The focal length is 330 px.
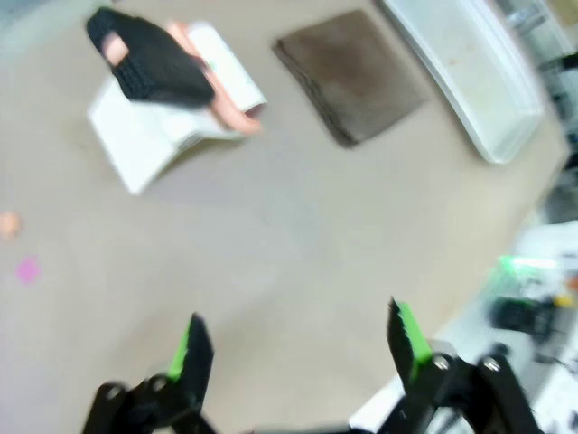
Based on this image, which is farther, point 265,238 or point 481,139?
point 481,139

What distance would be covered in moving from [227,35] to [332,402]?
1.483ft

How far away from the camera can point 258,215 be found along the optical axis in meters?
0.332

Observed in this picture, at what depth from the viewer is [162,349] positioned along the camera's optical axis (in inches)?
11.32

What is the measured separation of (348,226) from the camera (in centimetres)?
36.9

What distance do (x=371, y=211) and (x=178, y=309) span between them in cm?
24.3

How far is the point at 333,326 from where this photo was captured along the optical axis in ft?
1.165

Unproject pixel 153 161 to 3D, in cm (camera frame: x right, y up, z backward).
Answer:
(-12.2, 6.3, -25.9)

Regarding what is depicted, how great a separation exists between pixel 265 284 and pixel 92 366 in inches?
7.85

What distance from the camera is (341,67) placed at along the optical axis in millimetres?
373

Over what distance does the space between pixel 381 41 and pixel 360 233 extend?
11.34 inches

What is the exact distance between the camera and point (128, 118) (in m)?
0.251

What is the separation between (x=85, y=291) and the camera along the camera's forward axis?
0.869 ft

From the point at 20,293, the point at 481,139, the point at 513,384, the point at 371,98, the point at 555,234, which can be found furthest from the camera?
the point at 555,234

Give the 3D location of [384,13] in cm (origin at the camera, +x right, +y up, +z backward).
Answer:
(14.0, 34.9, -42.2)

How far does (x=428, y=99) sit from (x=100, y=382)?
54.9cm

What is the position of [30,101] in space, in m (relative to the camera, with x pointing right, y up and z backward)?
(-0.288, 0.144, -0.249)

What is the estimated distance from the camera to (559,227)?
608 mm

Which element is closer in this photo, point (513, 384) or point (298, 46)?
point (513, 384)

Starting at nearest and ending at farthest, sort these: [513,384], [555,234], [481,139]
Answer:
[513,384], [481,139], [555,234]

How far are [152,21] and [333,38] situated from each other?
9.13 inches

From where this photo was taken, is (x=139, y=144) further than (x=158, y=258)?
No

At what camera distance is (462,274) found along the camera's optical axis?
1.425 ft
